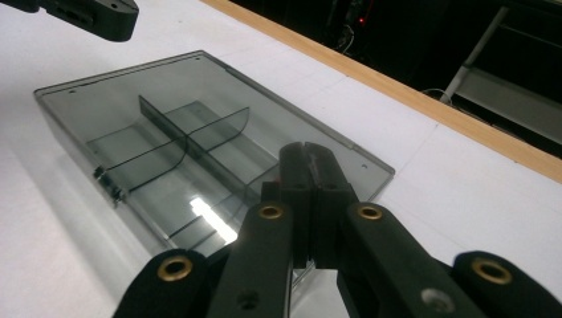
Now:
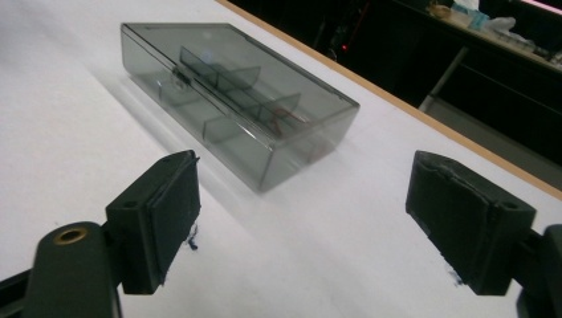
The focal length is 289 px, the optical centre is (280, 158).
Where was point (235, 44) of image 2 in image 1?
[214, 77]
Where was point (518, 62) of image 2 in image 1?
out of view
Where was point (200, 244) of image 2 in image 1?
out of view
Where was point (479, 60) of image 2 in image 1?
[524, 18]
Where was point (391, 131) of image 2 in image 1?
[437, 169]
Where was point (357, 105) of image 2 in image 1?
[393, 171]
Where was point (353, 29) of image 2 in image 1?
[369, 0]
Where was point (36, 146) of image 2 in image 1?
out of view
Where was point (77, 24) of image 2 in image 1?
[15, 74]
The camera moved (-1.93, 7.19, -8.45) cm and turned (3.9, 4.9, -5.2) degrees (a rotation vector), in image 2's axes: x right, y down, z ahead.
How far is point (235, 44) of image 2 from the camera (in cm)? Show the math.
Same point in image 1: (214, 77)
Lens distortion: small
Without the rotation = (214, 77) rotated by (-3.9, -4.9, 5.2) degrees = (196, 90)
Disparity in y = 90 - 44 = 46 px
Pixels from centre = 90 - 158 = -68 px
Depth = (focal length * move down - pixels from centre * move ahead) / disparity = (289 * 7.19 - (-68) * (-8.45)) / 46 = (2077.91 - 574.6) / 46 = 1503.31 / 46 = 32.7 cm
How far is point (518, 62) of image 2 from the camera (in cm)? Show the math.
Same point in image 1: out of view, so can't triangulate
Depth ~ 86.5 cm
